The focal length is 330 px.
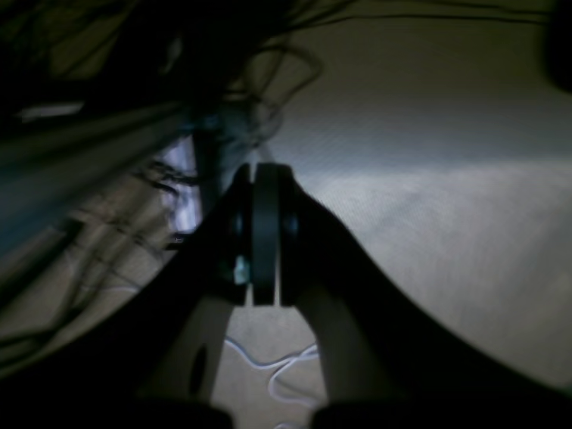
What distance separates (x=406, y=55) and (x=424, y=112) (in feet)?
0.33

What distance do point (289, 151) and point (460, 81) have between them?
12.20 inches

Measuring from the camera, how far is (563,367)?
2.681ft

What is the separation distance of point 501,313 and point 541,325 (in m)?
0.11

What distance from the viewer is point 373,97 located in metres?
0.56

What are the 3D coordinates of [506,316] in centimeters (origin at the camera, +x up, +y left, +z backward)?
(-22.8, -49.1, -74.9)

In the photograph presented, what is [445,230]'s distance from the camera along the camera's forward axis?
663mm

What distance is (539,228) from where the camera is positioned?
0.68 m

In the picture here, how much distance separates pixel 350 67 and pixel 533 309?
66.6cm

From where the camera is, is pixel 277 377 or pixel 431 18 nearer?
pixel 431 18

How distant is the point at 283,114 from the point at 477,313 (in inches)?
23.83

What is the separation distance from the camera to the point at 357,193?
0.62m

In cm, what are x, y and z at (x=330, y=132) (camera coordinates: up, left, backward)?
(14.3, -7.6, -57.4)

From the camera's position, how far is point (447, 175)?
2.036ft

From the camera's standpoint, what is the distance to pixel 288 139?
57.1 cm

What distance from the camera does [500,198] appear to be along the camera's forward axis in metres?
0.65

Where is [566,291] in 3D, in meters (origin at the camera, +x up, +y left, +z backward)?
(-0.169, -0.612, -0.737)

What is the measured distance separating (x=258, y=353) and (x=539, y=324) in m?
0.64

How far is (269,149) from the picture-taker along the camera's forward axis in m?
0.57
